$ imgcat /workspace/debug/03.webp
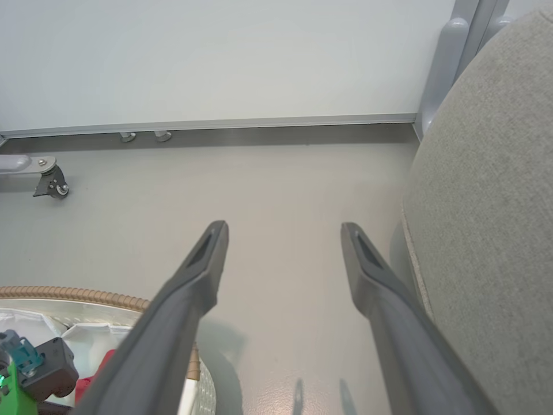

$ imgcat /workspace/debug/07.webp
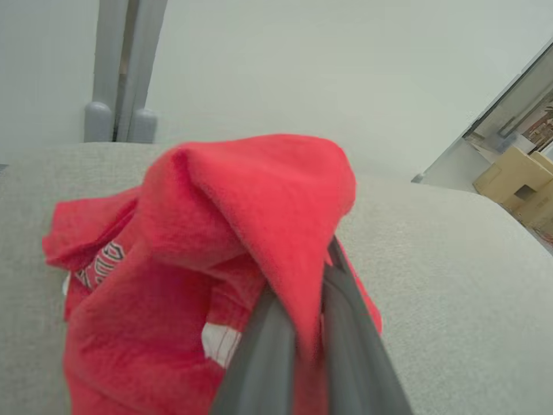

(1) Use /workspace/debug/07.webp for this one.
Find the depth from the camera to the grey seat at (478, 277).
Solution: 16.0 inches.
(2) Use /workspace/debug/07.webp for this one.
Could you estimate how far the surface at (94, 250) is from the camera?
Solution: 6.7 inches.
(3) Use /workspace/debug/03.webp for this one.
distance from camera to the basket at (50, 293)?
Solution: 10.8 inches.
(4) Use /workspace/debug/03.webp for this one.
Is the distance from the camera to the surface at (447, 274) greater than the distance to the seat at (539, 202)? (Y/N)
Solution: Y.
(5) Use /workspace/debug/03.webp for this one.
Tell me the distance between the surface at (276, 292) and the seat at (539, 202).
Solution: 12.7 inches.
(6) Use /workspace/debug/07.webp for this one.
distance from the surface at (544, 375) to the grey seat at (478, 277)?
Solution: 5.5 inches.
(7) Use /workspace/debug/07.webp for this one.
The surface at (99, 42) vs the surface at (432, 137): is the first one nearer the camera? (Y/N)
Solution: Y.
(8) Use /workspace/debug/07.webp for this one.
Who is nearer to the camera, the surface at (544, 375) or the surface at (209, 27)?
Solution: The surface at (544, 375).
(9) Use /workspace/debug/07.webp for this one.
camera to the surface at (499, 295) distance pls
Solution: 15.7 inches.
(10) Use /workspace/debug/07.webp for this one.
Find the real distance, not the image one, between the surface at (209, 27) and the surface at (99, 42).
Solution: 6.7 inches.
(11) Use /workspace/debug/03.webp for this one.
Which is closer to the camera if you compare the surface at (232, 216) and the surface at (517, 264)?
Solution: The surface at (517, 264).
